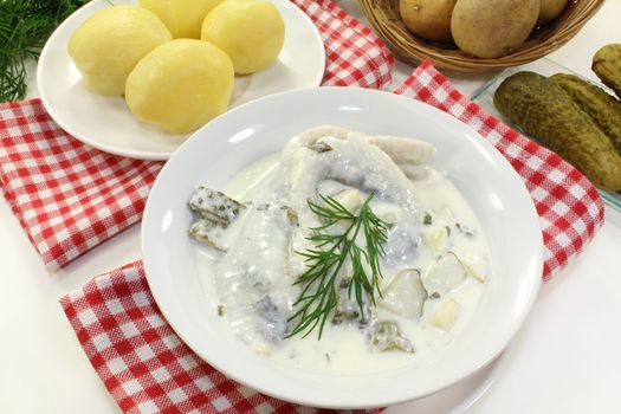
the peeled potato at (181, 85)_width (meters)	0.057
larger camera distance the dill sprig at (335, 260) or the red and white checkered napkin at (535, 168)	red and white checkered napkin
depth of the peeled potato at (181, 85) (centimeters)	59.9
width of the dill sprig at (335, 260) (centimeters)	4.6
